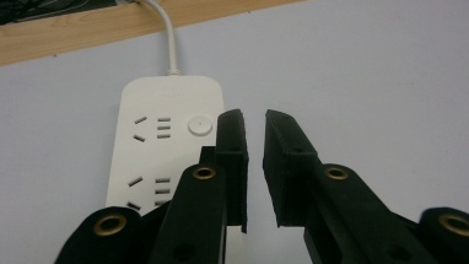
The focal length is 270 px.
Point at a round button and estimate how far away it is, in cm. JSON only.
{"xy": [199, 124], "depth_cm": 16.3}
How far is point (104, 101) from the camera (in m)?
0.21
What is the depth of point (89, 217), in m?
0.06
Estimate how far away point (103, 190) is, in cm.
16.9
